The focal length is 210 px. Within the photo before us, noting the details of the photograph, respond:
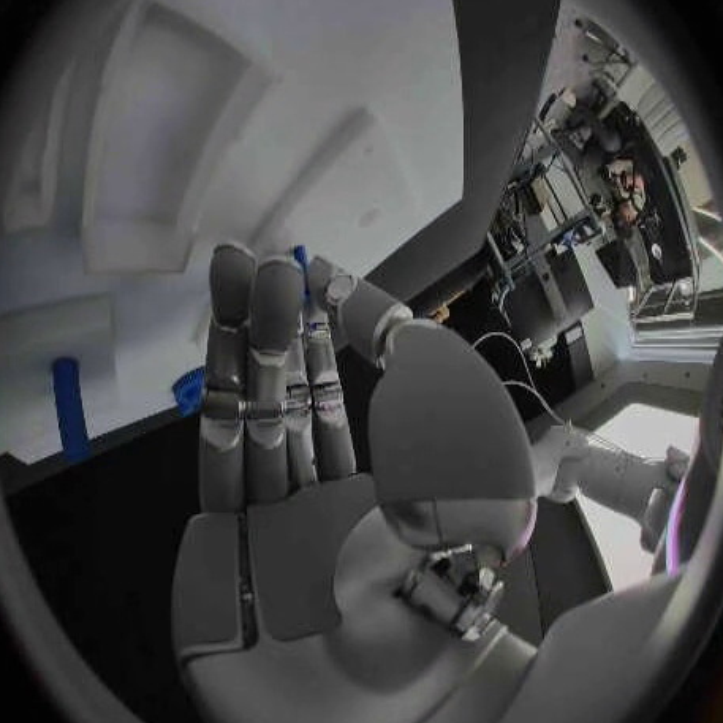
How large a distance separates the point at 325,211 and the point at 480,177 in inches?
6.81

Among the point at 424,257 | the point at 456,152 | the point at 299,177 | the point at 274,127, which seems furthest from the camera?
the point at 424,257

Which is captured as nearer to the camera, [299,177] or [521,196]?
[299,177]

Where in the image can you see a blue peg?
(68, 407)

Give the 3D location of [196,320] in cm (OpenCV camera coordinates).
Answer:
(-11.7, -2.3, 12.2)

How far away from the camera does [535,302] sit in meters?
0.901

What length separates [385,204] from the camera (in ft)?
0.444

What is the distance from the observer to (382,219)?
5.90 inches

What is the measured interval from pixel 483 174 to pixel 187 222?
0.246 meters

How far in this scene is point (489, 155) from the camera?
5.35 inches

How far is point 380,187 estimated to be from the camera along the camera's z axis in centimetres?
11.6

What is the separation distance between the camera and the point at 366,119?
0.229 feet

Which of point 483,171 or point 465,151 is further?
point 483,171

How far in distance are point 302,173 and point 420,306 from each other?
130.9 cm

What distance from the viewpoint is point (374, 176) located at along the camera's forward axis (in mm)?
104

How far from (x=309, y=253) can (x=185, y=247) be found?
0.266 ft

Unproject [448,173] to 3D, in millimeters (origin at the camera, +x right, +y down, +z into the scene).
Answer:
(70, -119, 135)

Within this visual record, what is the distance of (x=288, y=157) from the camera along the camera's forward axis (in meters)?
0.069
